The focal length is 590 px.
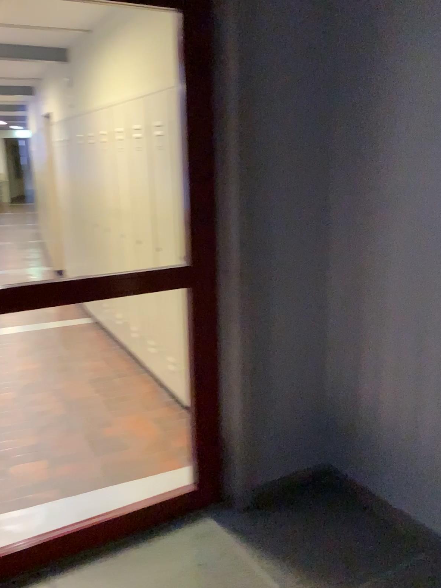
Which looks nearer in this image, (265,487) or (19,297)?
(19,297)

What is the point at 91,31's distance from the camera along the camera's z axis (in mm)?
4222

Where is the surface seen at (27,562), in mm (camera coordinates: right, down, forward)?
(-726, 1011, 2260)

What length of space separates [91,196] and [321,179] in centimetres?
269

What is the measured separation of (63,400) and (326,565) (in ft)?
6.99

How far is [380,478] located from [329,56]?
1.78 metres

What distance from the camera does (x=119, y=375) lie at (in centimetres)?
420

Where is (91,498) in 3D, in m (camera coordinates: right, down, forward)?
(-0.59, 0.93, 2.73)

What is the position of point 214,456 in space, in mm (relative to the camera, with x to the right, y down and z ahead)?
(-24, 709, 2598)

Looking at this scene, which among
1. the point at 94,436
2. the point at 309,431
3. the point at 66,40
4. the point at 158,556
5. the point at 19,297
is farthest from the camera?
the point at 66,40

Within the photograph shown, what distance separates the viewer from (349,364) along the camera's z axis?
260 cm

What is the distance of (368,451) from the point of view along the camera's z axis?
8.39ft

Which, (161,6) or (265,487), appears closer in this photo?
(161,6)

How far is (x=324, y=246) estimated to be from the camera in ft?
8.65

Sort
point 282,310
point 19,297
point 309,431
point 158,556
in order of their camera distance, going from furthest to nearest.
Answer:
1. point 309,431
2. point 282,310
3. point 158,556
4. point 19,297

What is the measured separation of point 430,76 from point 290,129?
0.62 metres

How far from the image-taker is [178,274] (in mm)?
2381

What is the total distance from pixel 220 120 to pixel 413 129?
71 cm

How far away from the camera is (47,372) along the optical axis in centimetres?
428

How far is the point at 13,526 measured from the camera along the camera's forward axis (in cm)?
249

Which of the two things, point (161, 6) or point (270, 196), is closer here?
point (161, 6)

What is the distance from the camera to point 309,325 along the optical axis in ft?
8.90

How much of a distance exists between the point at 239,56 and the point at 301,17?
37cm
